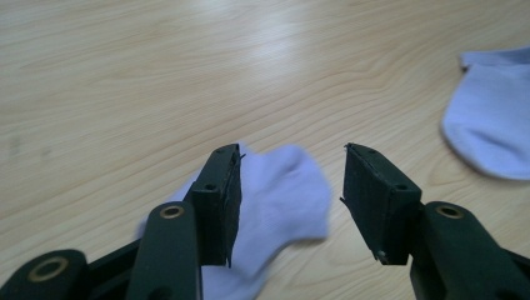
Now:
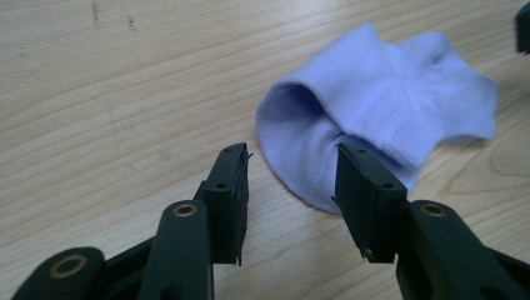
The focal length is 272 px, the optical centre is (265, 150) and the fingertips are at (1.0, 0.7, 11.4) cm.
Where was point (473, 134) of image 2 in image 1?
[307, 237]
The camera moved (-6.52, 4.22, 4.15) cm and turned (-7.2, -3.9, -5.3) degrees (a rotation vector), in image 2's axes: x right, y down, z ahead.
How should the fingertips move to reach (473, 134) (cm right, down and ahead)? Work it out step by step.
Match in image 1: (307, 237)
Lens distortion: small
Corrected for the turn = (307, 237) rotated by (7.2, 3.9, 5.3) degrees = (318, 206)
Parallax in x = 318 - 473 = -155 px
Pixels from centre = 318 - 265 = 53 px
Depth = (focal length · move right - pixels from centre · move ahead) / parallax = (272 · (-6.52) - 53 · 4.15) / (-155) = (-1773.44 - 219.95) / (-155) = -1993.39 / (-155) = 12.9 cm
Right of the camera = (x - centre x) · depth / focal length = (473 - 265) · 12.9 / 272 = 9.9 cm
Down from the camera = (y - centre y) · depth / focal length = (134 - 150) · 12.9 / 272 = -0.8 cm
From the fingertips = (right, down, depth) - fingertips = (9.9, -0.8, 12.9) - (1.0, 0.7, 11.4) = (8.9, -1.5, 1.5) cm
Is that point where the fingertips would close? no
